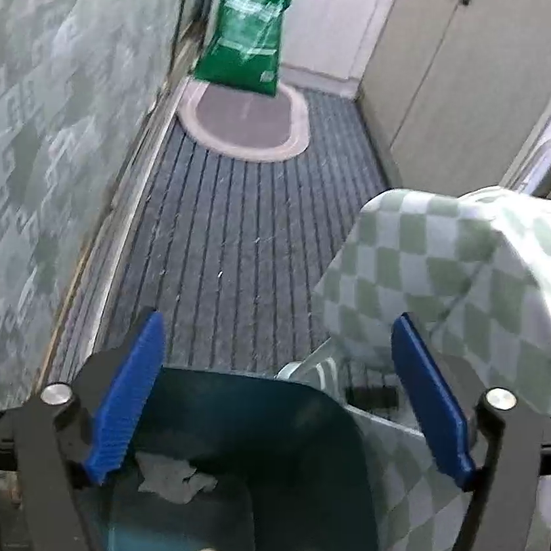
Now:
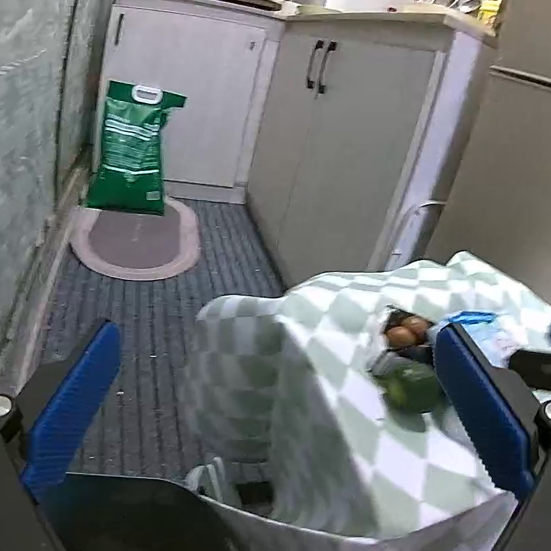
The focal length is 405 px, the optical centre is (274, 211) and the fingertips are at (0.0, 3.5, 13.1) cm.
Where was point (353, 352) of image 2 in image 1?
out of view
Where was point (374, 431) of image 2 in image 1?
out of view
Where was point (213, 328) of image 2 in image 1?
[390, 223]
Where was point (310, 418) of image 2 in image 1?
[519, 336]
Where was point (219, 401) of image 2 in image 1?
[379, 303]
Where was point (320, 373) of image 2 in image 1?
[545, 291]
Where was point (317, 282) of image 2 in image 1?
[502, 195]
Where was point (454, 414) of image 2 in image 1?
out of view
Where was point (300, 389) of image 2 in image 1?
[511, 304]
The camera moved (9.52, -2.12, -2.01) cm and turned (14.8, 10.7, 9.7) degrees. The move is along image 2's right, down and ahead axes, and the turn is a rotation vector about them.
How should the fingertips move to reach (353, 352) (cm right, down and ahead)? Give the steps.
In image 1: out of view, so can't triangulate
Depth ≈ 24.4 cm
Right of the camera ≈ 5.0 cm
Down from the camera ≈ 9.0 cm
From the fingertips = (right, down, depth) − fingertips = (5.0, 9.0, 24.4) − (0.0, 3.5, 13.1) = (5.0, 5.5, 11.3) cm
If I closed now, would that point be between the fingertips? no
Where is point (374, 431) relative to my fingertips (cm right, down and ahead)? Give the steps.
In image 1: out of view, so can't triangulate
Depth ≈ 18.2 cm
Right of the camera ≈ 5.1 cm
Down from the camera ≈ 11.4 cm
From the fingertips = (right, down, depth) − fingertips = (5.1, 11.4, 18.2) − (0.0, 3.5, 13.1) = (5.1, 7.9, 5.1) cm
If I closed now, would that point be between the fingertips? no
